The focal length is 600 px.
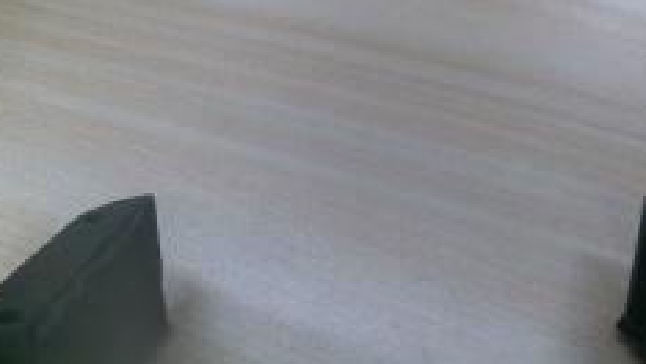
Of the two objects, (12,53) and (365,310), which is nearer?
(365,310)

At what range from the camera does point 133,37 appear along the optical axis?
14.0cm

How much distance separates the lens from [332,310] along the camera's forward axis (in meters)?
0.107

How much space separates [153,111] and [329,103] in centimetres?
3.8

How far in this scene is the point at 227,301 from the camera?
107 millimetres

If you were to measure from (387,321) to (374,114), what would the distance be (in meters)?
0.045

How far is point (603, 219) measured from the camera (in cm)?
11.5

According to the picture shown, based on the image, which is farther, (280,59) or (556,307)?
(280,59)

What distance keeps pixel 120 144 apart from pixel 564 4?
10.7cm

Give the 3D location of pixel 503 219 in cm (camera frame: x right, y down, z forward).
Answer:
(3.5, 0.7, 11.6)

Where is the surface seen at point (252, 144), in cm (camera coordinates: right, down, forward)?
(-1.4, -0.8, 12.3)

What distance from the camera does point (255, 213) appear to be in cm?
11.5

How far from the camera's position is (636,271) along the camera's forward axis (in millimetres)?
88

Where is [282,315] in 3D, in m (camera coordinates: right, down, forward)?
(-0.007, 0.024, 0.106)

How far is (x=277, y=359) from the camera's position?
101 millimetres

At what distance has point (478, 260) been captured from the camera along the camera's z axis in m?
0.111

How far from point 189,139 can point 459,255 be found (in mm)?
59

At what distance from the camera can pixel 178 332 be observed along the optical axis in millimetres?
105

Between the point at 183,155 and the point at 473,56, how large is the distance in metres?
0.067

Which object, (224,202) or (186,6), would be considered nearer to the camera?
(224,202)

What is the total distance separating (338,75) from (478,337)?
6.3 cm
